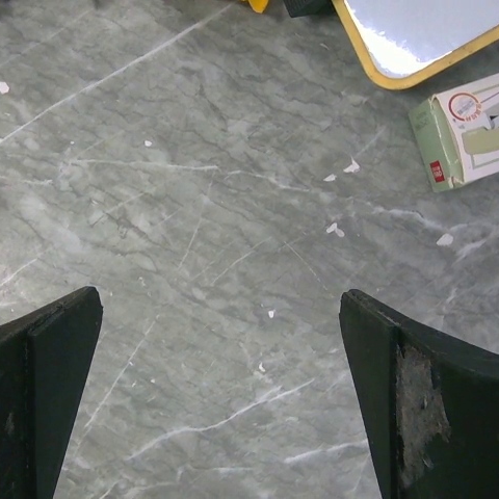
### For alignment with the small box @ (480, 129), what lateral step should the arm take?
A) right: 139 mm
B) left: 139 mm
A) right: 139 mm

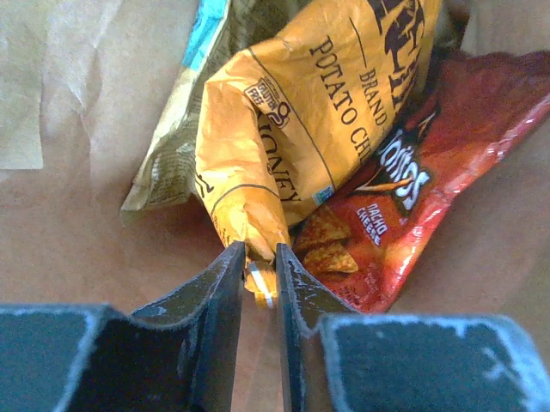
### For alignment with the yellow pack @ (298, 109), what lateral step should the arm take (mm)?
Right: 13 mm

